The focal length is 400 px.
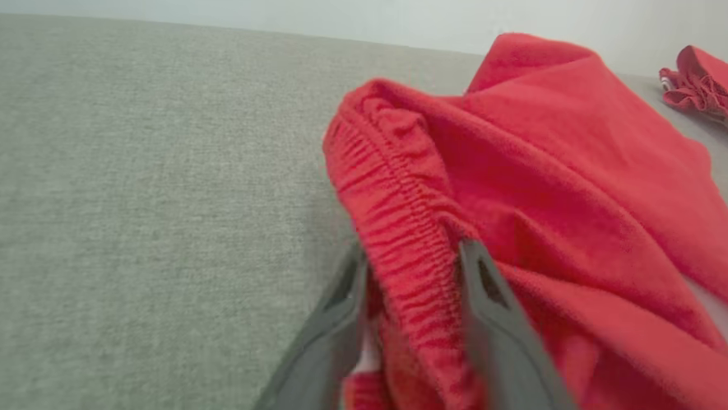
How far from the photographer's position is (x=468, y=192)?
121 mm

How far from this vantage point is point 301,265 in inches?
5.40

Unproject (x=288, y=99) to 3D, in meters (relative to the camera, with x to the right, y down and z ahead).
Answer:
(-0.038, -0.054, 0.216)

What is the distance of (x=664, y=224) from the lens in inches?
4.61

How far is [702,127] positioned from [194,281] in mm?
387

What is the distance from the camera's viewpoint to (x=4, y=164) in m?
0.15

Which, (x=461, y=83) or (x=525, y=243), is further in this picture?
(x=461, y=83)

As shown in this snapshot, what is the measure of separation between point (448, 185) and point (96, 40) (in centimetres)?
22.7

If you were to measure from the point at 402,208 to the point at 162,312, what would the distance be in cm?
7.6

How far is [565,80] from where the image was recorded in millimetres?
145

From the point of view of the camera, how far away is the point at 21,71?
0.659ft

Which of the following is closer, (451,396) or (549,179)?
(451,396)

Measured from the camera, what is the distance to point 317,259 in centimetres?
14.0

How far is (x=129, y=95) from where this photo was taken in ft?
0.64

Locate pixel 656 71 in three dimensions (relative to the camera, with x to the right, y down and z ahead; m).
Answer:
(0.463, -0.215, 0.596)

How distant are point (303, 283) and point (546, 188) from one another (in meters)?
0.08

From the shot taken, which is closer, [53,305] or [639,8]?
[53,305]

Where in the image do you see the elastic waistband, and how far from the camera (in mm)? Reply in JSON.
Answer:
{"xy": [410, 193], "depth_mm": 105}
